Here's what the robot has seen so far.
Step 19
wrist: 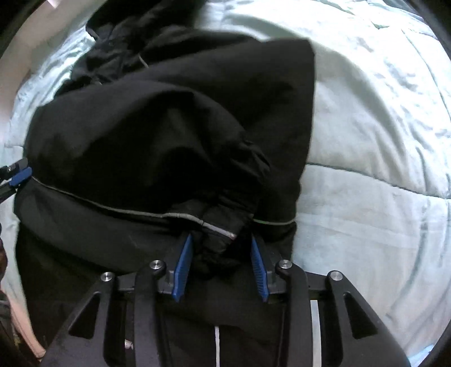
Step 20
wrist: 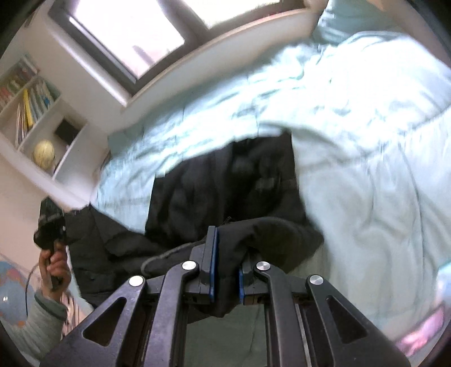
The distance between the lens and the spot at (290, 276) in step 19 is 65 millimetres.
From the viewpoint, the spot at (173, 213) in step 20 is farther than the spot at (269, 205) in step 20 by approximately 50 millimetres.
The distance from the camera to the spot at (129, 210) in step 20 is 664 millimetres.
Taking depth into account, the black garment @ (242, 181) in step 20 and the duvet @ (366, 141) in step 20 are 305 millimetres apart.
